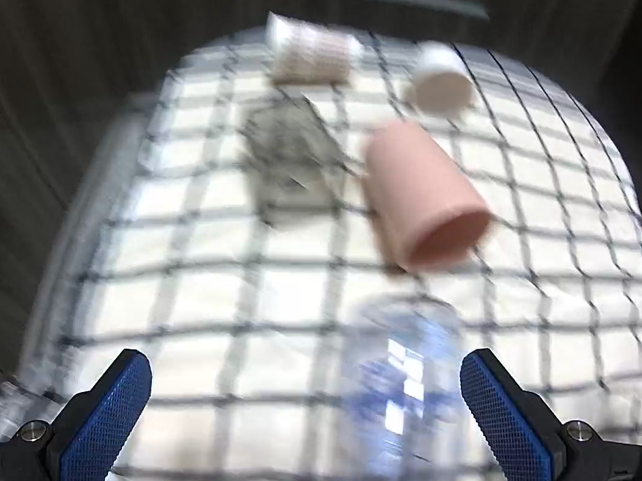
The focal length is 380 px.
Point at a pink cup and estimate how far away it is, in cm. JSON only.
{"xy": [433, 216], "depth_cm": 22.2}
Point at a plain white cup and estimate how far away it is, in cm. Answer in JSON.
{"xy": [440, 89], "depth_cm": 33.7}
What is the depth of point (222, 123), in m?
0.355
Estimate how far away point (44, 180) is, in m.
0.652
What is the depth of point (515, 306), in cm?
26.0
